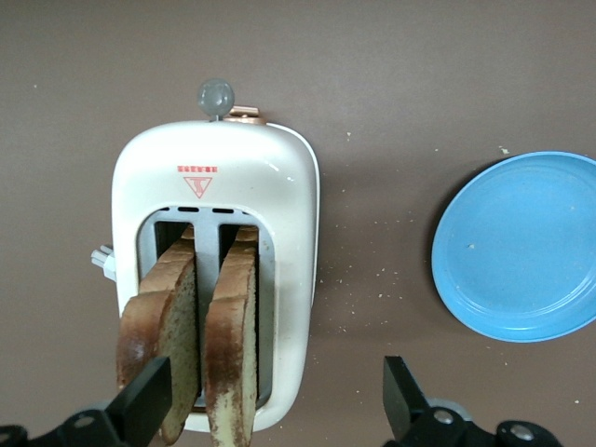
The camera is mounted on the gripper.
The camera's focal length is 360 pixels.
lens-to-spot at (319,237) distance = 38.6 centimetres
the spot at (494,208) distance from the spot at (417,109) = 12.5 centimetres
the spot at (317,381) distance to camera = 43.0 centimetres
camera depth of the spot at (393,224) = 37.8 centimetres
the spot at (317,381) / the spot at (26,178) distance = 39.9 centimetres
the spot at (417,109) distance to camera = 34.9 centimetres
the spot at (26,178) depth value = 38.9 centimetres
